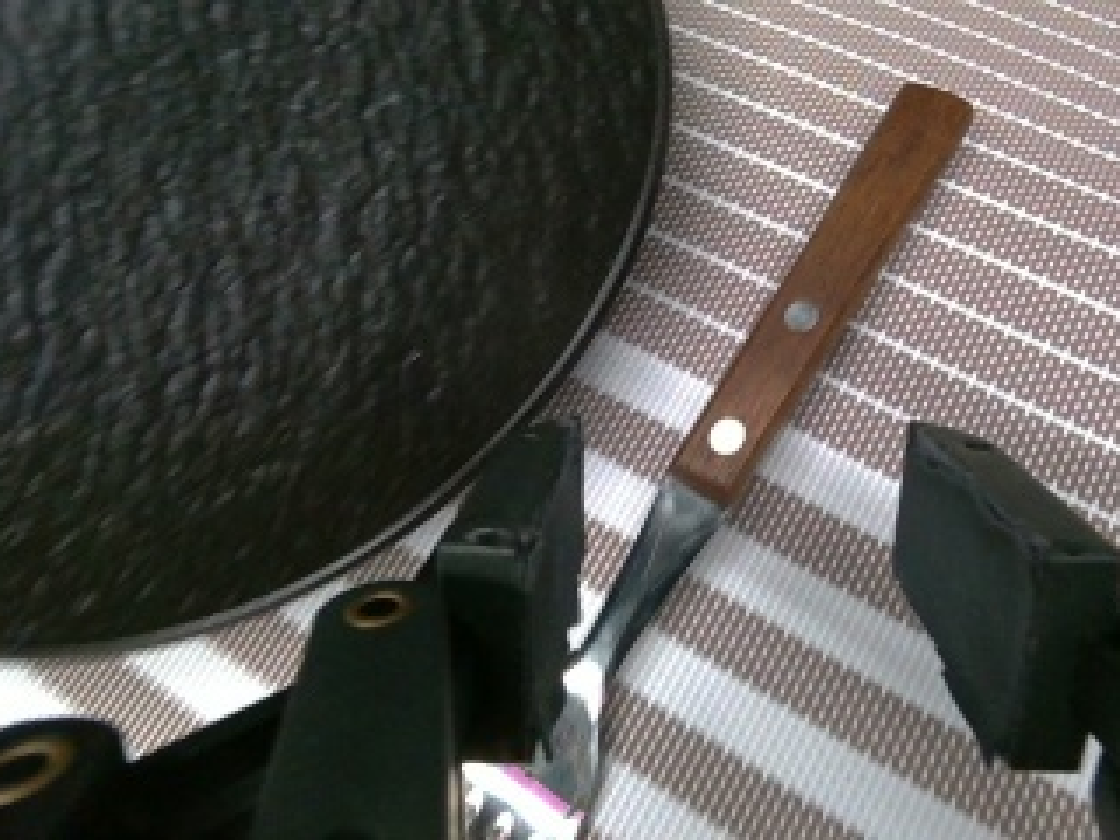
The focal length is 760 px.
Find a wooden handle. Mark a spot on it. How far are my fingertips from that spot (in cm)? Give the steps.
Where the fingertips would meet: at (727, 464), depth ~ 11.2 cm
Wooden handle: at (820, 295), depth ~ 14.7 cm
Ahead = object depth - fingertip depth = 14.7 - 11.2 = 3.5 cm
Right of the fingertips ~ 2.1 cm
Down from the fingertips ~ -3.0 cm
Straight-line distance = sqrt(ahead**2 + right**2 + down**2) = sqrt(3.5**2 + 2.1**2 + (-3.0)**2) = 5.1 cm
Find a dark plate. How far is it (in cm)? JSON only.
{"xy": [288, 204], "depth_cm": 16.6}
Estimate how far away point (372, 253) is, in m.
0.158
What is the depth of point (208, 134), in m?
0.174
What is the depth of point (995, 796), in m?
0.127
